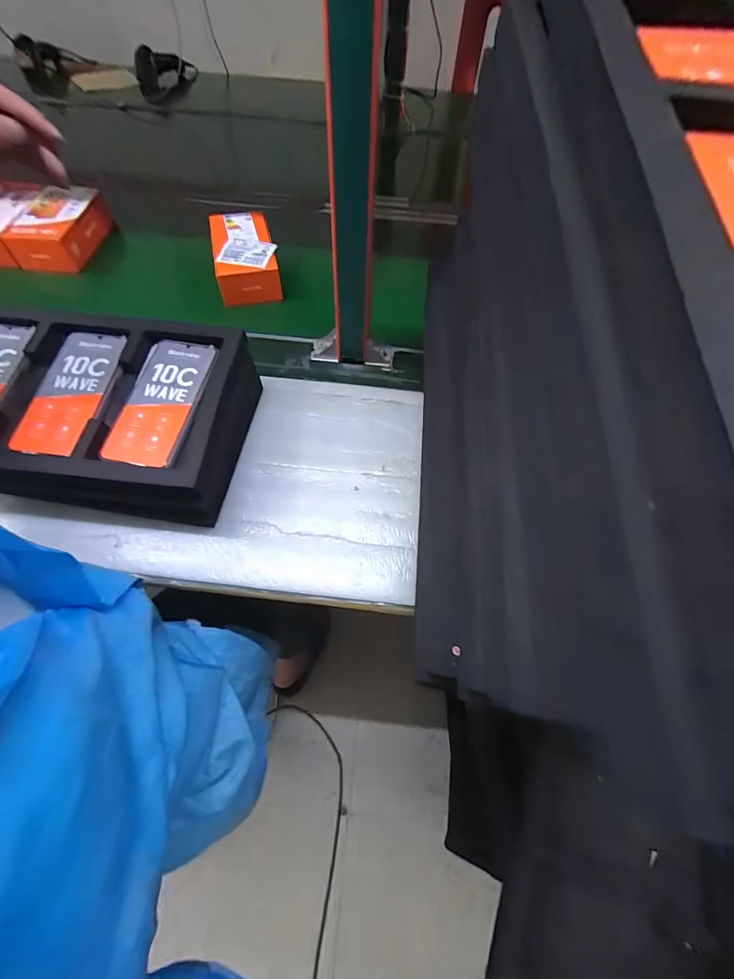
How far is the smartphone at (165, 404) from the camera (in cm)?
44.1
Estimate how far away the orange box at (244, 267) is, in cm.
67.7
